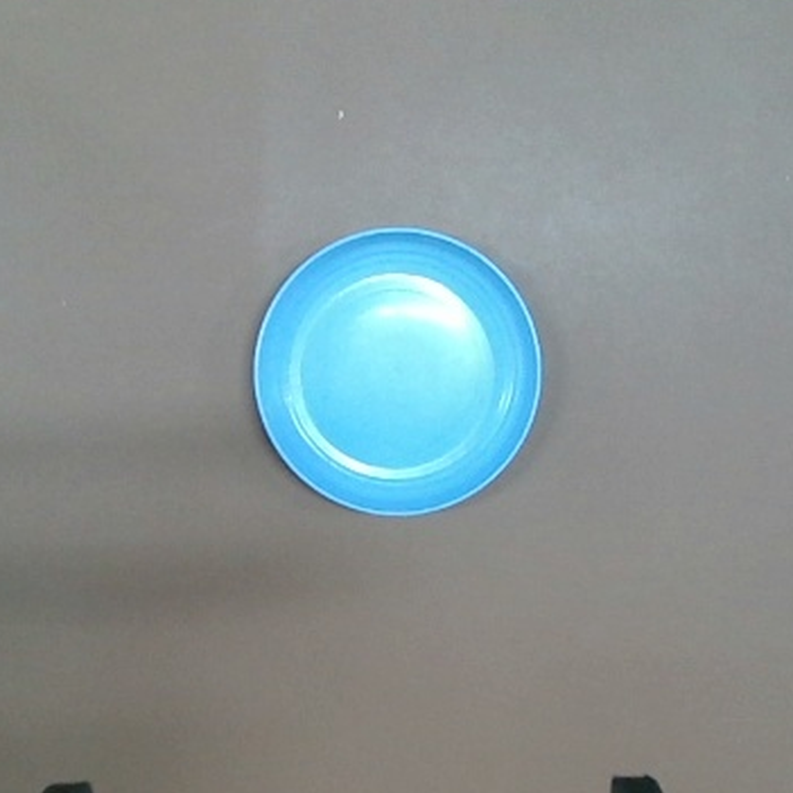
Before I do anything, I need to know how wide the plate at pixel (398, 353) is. 0.195 meters
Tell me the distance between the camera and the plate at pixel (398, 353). 0.612 meters
